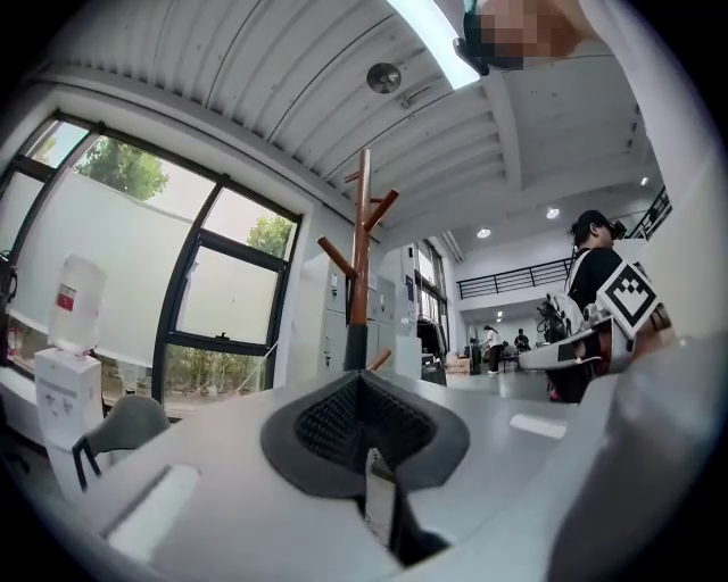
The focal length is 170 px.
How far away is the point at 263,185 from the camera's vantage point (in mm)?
1416

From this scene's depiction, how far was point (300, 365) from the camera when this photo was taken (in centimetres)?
108.1

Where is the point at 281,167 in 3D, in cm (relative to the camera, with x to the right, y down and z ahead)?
(-76.3, -114.2, 134.5)

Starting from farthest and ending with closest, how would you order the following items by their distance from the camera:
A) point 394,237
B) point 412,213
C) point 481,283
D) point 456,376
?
point 481,283, point 456,376, point 394,237, point 412,213

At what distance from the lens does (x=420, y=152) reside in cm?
134.9

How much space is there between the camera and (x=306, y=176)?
60.84 inches

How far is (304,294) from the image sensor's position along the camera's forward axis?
1.29 meters

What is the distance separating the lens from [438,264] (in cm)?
642.3

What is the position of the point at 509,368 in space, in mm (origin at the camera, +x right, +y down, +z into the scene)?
(4977, 2758, 4434)

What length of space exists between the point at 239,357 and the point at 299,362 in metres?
0.63

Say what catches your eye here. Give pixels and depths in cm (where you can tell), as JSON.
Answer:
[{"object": "dark umbrella", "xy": [355, 342]}, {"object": "rack", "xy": [361, 251], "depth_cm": 30.4}]

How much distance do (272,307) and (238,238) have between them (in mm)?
720

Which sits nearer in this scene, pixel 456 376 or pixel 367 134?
pixel 367 134

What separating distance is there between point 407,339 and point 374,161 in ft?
6.32

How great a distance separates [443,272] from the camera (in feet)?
22.39

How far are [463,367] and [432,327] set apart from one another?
8.748ft

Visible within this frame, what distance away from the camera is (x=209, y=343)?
1039 mm

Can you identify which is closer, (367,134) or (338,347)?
(338,347)
